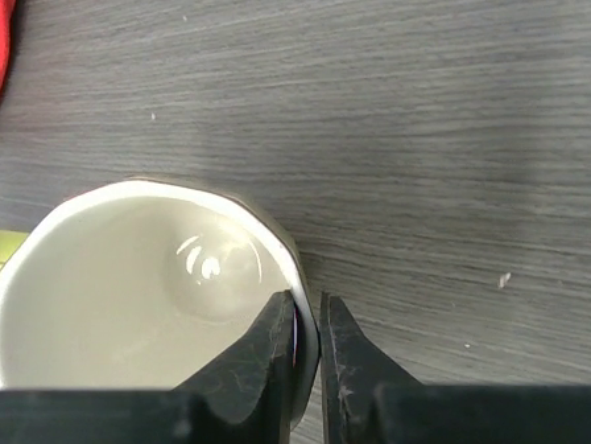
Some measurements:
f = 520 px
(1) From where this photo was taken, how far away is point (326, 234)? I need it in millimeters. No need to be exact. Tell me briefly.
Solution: Its depth is about 222 mm.
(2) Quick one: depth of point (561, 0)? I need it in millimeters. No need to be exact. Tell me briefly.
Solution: It's about 163 mm away.
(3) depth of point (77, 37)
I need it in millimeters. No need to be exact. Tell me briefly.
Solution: 330 mm or so.
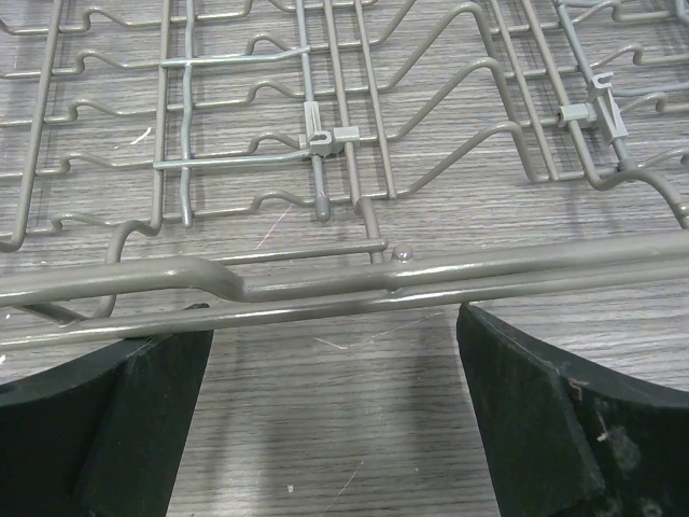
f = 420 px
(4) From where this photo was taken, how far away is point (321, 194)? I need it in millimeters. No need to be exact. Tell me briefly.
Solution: Its depth is about 184 mm.
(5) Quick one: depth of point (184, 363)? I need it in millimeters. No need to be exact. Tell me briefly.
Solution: It's about 125 mm away.
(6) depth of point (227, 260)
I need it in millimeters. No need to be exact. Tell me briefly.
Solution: 175 mm or so.
